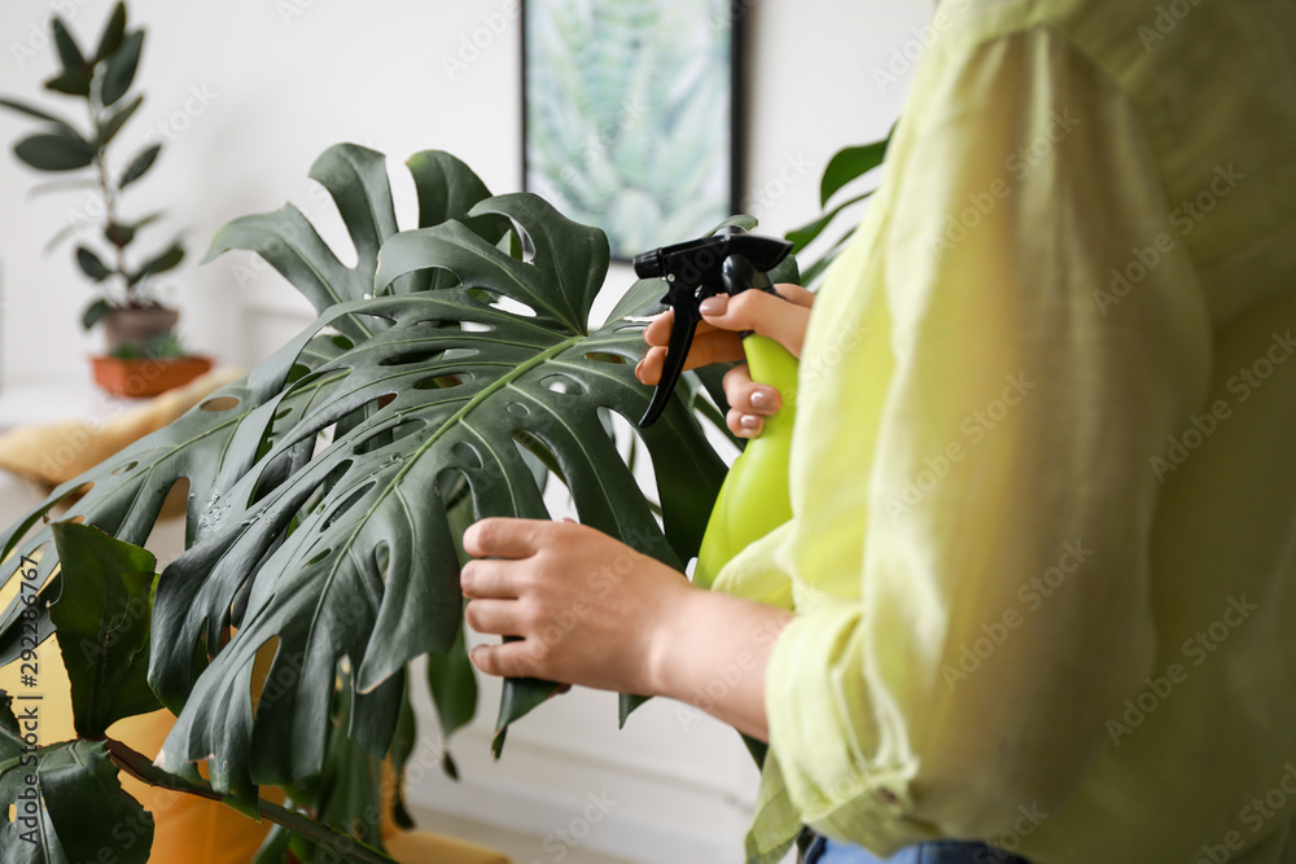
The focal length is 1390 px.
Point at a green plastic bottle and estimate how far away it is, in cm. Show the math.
Location: (753, 469)
Edge pixels: (709, 586), (787, 350)
Apparent size = √((787 − 709)² + (586 − 350)²) = 249 px
True size ≈ 12.3 cm
Depth = focal length × true size / apparent size = 1390 × 12.3 / 249 = 68.7 cm
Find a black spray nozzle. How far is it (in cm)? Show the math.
Location: (703, 283)
Edge pixels: (640, 425), (741, 231)
Apparent size = √((741 − 640)² + (425 − 231)²) = 219 px
True size ≈ 11.0 cm
Depth = focal length × true size / apparent size = 1390 × 11.0 / 219 = 69.8 cm
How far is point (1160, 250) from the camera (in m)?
0.498
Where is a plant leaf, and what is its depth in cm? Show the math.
Location: (411, 486)
Edge pixels: (162, 761), (603, 242)
Apparent size = √((603 − 162)² + (761 − 242)²) = 681 px
True size ≈ 37.2 cm
Depth = focal length × true size / apparent size = 1390 × 37.2 / 681 = 75.9 cm
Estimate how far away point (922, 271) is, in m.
0.506
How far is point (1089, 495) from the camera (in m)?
0.492
